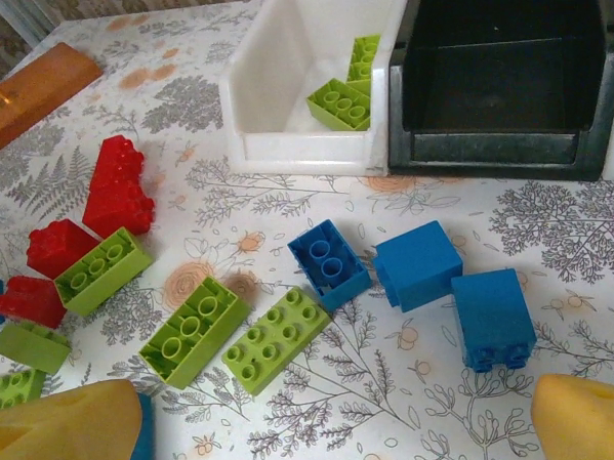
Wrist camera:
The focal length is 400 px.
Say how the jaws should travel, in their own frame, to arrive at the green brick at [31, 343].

The fingertips will meet the green brick at [31, 343] after a gripper-frame move of 19.8 cm to the left, 9.8 cm down and 14.2 cm forward.

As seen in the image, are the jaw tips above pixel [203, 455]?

Yes.

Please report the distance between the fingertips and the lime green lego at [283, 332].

The fingertips are 14.6 cm from the lime green lego at [283, 332].

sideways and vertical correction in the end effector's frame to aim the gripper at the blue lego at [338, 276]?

In the end effector's frame, pointing the fingers straight at the blue lego at [338, 276] calls for a shift of 0.4 cm to the right and 4.5 cm down.

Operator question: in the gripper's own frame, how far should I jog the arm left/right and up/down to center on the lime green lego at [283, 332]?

Aligning the claw with the lime green lego at [283, 332] in the gripper's own frame takes 2.8 cm to the left and 7.4 cm down.

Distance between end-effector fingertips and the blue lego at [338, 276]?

That's about 14.6 cm.

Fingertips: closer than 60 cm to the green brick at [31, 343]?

yes

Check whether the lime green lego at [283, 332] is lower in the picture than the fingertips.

No.

